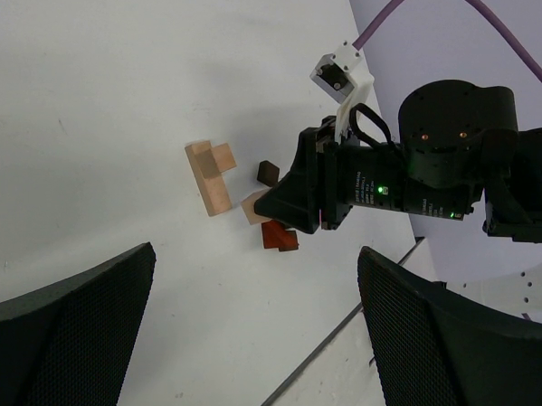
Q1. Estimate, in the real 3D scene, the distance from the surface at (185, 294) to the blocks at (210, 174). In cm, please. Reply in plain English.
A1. Straight-line distance, the surface at (185, 294) to the blocks at (210, 174): 14.0 centimeters.

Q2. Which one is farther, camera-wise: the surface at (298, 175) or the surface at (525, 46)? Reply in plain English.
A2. Of the pair the surface at (298, 175) and the surface at (525, 46), the one farther out is the surface at (525, 46).

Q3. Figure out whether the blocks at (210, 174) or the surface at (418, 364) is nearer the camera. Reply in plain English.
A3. Of the surface at (418, 364) and the blocks at (210, 174), the shallower in depth is the surface at (418, 364).

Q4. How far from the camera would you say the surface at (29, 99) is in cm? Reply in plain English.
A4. The surface at (29, 99) lies at roughly 31.2 centimeters from the camera.

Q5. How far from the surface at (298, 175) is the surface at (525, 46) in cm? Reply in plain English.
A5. The actual distance between the surface at (525, 46) and the surface at (298, 175) is close to 65.7 centimeters.

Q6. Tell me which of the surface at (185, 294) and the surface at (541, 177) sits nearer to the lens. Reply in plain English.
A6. In the comparison between the surface at (185, 294) and the surface at (541, 177), the closer to the camera is the surface at (541, 177).

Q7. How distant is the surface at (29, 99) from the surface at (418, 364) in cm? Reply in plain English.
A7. A straight line from the surface at (418, 364) to the surface at (29, 99) would be 36.4 centimeters long.

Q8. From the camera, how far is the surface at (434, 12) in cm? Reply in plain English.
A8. The image puts the surface at (434, 12) at a depth of 77.4 centimeters.

